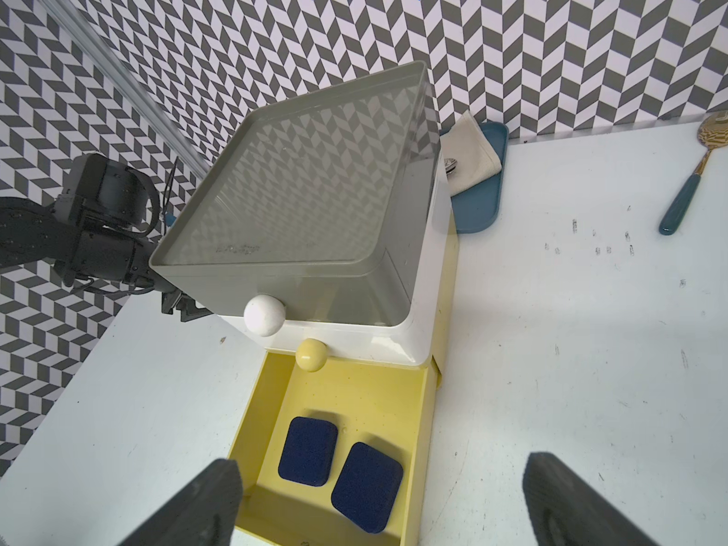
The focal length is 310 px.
gripper pushed 700 millimetres where it points... still short of the dark blue tray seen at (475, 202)? (Y/N)
N
Say whether the dark blue tray is left of the gripper. (Y/N)
N
